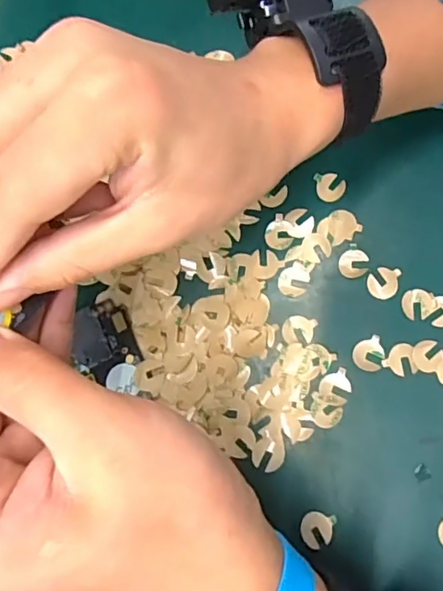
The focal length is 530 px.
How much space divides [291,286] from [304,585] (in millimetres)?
149

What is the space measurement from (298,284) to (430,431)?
108 millimetres

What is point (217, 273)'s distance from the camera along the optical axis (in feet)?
1.02

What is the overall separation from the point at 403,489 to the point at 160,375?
145 mm

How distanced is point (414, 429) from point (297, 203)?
143 mm

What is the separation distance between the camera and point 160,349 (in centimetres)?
31.1

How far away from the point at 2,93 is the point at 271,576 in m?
0.19

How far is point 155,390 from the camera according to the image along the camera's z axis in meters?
0.31

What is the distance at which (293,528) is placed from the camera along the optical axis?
28.8 centimetres

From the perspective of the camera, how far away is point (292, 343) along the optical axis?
298 millimetres

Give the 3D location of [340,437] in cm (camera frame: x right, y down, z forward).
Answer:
(6.9, 7.6, 29.1)

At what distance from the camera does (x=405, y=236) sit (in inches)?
11.65

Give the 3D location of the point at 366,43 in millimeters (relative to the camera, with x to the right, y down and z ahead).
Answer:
(63, -107, 209)

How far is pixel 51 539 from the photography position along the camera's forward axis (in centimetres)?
17.6

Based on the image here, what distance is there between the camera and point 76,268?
0.654 ft

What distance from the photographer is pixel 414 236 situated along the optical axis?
0.967ft

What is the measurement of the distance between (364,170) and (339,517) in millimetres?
195

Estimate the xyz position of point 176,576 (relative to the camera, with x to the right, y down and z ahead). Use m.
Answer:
(-0.012, 0.092, 0.192)
